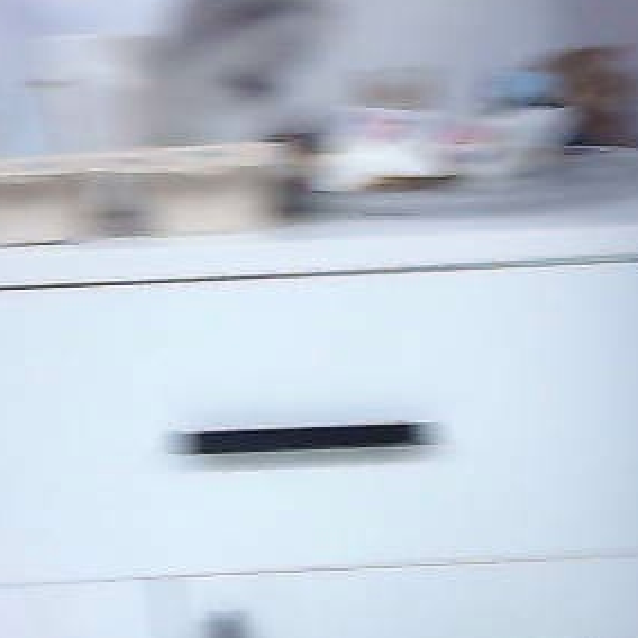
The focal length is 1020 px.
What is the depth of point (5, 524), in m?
0.64
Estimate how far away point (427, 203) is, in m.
0.70
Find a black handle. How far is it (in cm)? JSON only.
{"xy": [304, 439], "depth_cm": 61.7}
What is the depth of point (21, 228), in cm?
61.4
